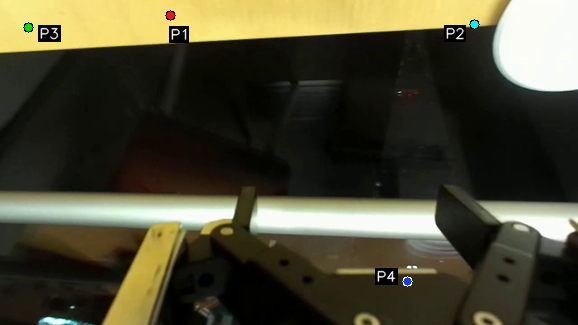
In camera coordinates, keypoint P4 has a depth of 3.5 inches.
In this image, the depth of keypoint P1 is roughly 13.1 inches.
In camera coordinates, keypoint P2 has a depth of 12.2 inches.
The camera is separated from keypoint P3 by 14.3 inches.
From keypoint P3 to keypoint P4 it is 17.9 inches.
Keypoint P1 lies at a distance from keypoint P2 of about 11.6 inches.
